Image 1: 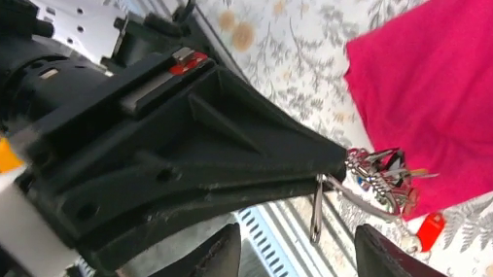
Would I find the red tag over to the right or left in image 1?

right

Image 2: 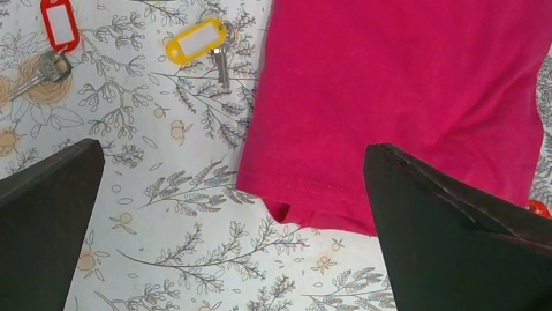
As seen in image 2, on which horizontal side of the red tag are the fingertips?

right

